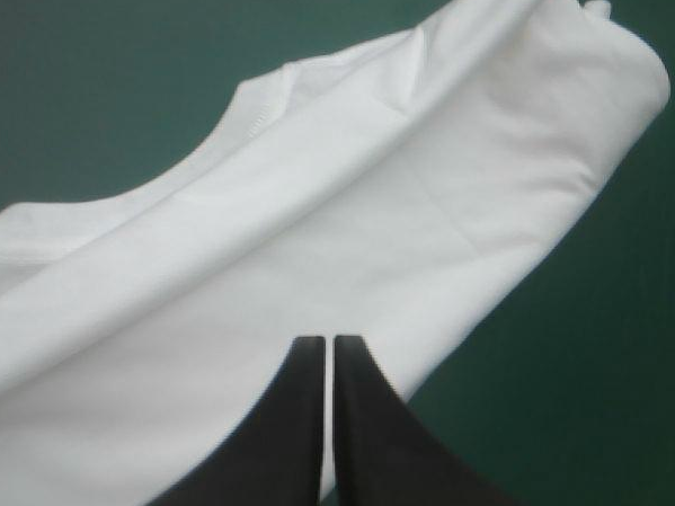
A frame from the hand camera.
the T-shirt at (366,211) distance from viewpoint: 11.4 inches.
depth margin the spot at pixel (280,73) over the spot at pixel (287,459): 8.5 inches.
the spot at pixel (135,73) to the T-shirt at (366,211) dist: 5.2 inches.
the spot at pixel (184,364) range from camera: 9.6 inches.
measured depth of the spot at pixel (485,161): 12.4 inches.
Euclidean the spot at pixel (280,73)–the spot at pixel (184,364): 6.1 inches.
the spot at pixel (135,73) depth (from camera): 10.4 inches.
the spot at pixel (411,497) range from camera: 2.5 inches.
